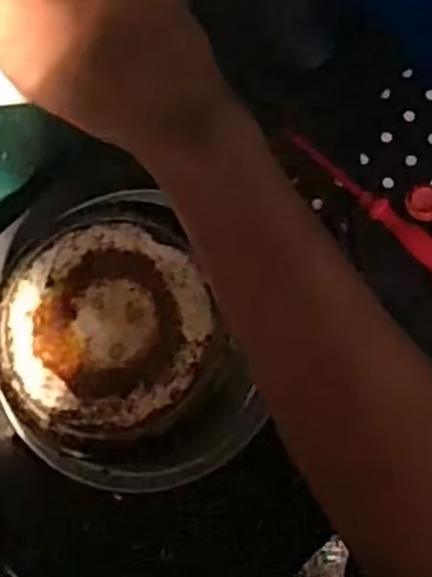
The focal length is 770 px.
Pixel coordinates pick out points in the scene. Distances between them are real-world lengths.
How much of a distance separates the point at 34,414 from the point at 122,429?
51 mm

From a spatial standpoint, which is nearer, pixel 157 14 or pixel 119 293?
pixel 157 14

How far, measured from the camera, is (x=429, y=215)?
52.6 centimetres

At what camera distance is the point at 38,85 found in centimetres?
22.8

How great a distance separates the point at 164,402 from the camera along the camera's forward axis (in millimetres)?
453

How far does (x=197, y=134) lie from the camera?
9.73 inches

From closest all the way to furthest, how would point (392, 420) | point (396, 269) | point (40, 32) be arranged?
point (40, 32), point (392, 420), point (396, 269)

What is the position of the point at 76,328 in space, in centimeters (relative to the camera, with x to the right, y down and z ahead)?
(-8.1, 2.3, 46.8)

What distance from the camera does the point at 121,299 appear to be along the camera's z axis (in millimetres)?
468

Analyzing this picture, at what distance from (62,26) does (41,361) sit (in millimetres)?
278

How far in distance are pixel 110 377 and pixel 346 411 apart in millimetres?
211

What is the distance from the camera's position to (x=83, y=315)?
46.9 centimetres

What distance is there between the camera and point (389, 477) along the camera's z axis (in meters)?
0.280

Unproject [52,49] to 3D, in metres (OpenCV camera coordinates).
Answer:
(-0.046, -0.068, 0.220)

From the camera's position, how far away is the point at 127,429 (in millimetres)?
455

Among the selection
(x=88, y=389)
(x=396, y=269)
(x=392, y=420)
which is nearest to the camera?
(x=392, y=420)

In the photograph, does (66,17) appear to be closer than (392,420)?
Yes

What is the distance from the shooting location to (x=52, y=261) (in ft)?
1.547

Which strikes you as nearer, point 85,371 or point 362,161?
point 85,371

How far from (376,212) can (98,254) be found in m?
0.195

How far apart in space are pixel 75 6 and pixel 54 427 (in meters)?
0.293

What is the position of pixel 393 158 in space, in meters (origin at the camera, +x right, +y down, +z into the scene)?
(0.128, -0.094, 0.540)

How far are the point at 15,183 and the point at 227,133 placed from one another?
0.494 meters
